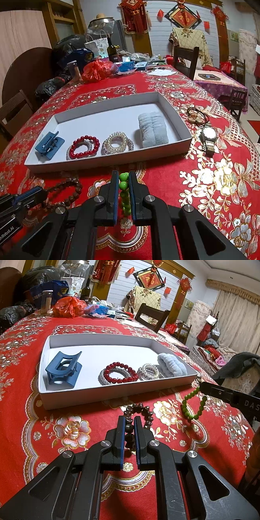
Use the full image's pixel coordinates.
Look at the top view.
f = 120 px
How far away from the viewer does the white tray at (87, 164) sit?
Approximately 195 millimeters.
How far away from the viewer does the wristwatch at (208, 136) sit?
Approximately 211 millimeters.
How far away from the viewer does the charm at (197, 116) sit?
Approximately 280 millimeters.
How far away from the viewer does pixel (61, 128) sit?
Approximately 342 millimeters.
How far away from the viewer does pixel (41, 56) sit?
Approximately 1009 millimeters.
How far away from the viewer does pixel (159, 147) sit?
Approximately 186 millimeters.
